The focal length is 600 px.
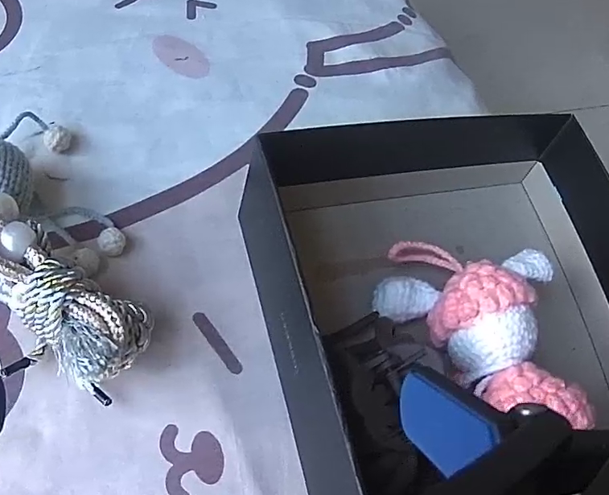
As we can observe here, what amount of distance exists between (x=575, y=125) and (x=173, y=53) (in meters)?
0.257

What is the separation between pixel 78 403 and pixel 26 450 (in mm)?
33

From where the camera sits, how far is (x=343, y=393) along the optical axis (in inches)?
9.32

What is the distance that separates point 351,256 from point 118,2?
9.80 inches

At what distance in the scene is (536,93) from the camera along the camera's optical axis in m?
0.709

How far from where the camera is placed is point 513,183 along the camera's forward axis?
0.375 meters

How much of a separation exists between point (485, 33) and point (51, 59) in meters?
0.592

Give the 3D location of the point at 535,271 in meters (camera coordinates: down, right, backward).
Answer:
(0.013, 0.120, -0.296)

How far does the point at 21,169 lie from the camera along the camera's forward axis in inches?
10.53

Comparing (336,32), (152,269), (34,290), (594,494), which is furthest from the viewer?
(336,32)

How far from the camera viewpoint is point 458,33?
2.406ft

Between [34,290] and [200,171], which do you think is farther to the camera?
[200,171]

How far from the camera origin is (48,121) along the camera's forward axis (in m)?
0.326

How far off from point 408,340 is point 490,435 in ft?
0.557

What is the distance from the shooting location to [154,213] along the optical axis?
12.19 inches

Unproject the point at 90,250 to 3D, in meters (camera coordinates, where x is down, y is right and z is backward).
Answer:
(0.002, -0.104, -0.281)

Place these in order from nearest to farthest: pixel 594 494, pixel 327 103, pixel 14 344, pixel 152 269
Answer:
pixel 594 494 → pixel 14 344 → pixel 152 269 → pixel 327 103

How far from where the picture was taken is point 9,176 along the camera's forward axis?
0.851ft

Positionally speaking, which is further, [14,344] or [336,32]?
[336,32]

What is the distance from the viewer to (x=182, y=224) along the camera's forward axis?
310 mm

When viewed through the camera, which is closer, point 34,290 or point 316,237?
point 34,290

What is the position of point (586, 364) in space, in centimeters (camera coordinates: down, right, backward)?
(6.8, 16.9, -32.4)

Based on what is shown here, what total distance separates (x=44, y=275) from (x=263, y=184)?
10.3 centimetres
